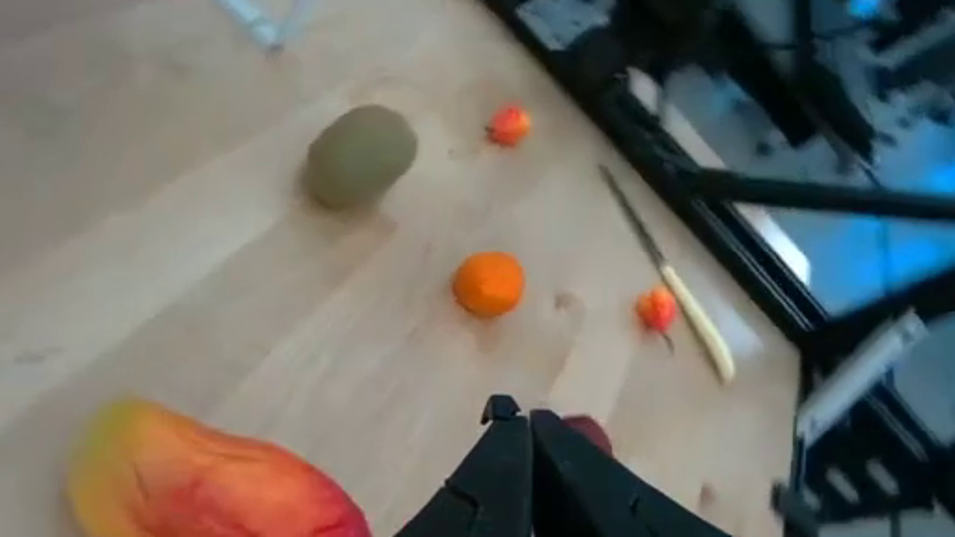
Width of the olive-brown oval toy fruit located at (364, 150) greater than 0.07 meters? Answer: No.
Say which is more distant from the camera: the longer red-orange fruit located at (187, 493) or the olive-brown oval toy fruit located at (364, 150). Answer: The olive-brown oval toy fruit.
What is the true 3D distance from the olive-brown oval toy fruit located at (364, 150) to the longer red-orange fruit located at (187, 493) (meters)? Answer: 0.204 meters.
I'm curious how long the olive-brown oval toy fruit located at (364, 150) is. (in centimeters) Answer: 6.9 centimeters.
